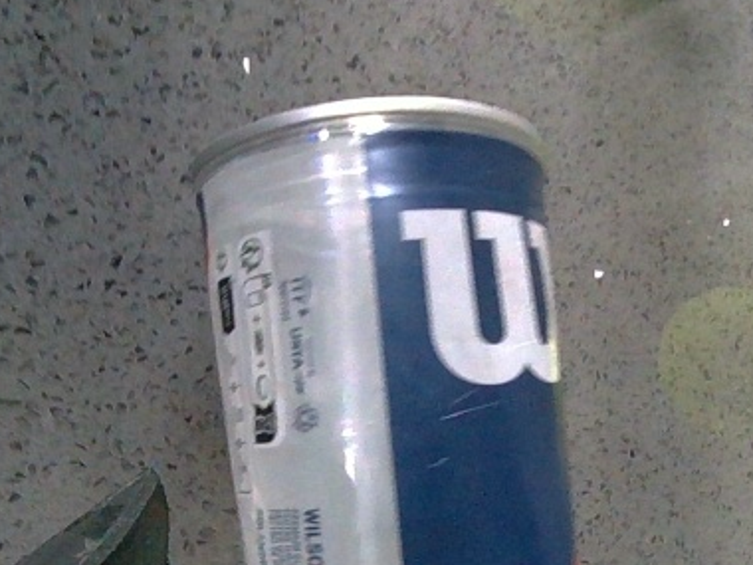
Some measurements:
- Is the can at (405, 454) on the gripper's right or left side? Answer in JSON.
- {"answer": "left"}
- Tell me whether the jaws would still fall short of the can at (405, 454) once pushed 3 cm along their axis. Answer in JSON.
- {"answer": false}
